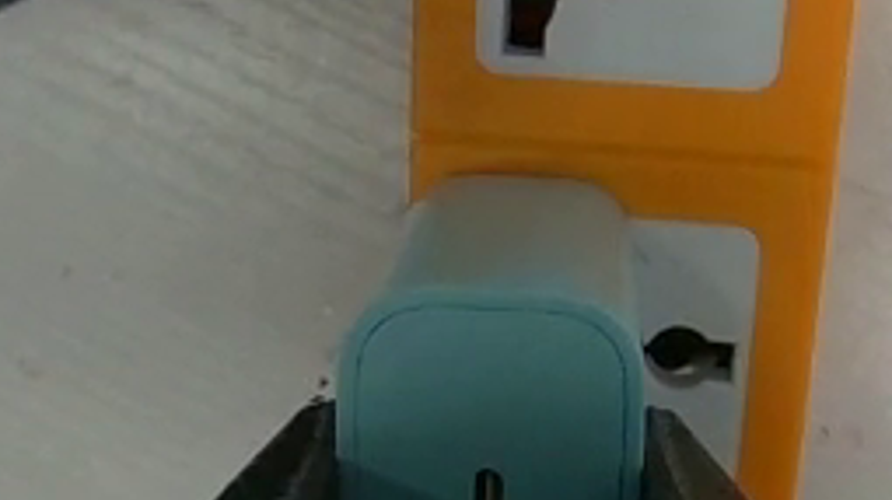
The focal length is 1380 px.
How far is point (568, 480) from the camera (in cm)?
12.3
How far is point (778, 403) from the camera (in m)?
0.165
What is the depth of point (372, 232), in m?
0.197
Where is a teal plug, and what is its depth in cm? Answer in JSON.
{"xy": [487, 393], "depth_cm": 12.1}
